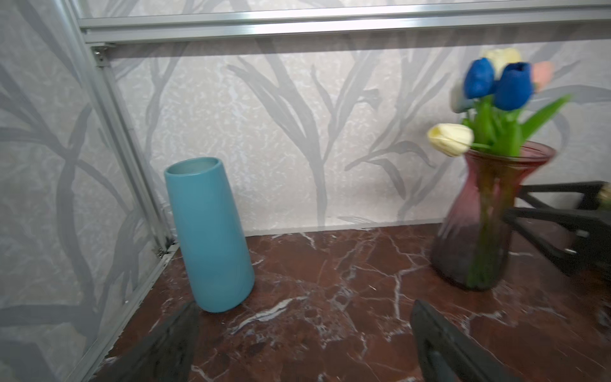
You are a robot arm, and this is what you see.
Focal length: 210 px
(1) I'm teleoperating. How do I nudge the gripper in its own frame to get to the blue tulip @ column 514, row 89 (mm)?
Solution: right by 225 millimetres, up by 75 millimetres, forward by 187 millimetres
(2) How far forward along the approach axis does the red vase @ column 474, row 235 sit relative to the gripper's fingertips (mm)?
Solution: roughly 200 millimetres
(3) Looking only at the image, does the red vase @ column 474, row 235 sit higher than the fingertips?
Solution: yep
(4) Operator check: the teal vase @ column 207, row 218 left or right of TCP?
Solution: left
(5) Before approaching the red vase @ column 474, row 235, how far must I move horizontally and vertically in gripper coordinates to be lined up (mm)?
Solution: right by 260 millimetres, down by 117 millimetres
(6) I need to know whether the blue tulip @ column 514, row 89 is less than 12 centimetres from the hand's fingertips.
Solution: nope
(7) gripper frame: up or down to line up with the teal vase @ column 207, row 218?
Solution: down
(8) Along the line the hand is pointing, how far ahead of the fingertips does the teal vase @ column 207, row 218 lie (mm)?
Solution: roughly 170 millimetres
